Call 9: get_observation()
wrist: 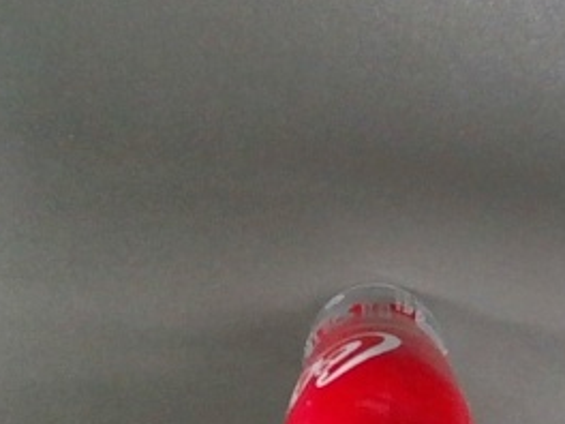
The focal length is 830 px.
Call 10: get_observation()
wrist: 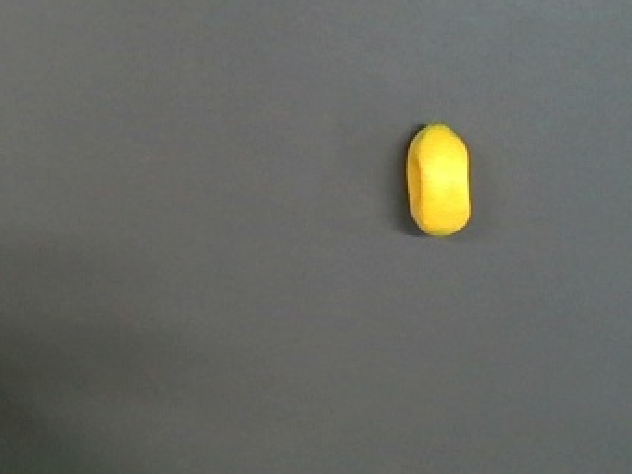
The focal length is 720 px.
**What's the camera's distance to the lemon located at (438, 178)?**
541 mm

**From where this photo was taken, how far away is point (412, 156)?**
561 mm

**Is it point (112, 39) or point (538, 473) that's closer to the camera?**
point (112, 39)

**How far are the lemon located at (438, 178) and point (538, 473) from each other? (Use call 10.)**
305 mm

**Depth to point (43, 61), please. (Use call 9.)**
314 mm

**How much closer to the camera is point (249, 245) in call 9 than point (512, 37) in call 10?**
254 mm

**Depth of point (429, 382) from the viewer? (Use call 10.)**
633 mm

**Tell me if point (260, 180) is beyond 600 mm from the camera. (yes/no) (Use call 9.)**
no

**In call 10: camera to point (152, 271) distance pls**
588 mm

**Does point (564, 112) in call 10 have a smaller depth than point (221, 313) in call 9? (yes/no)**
no

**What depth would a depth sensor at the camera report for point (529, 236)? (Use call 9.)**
304 mm

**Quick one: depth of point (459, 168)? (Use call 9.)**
304 mm

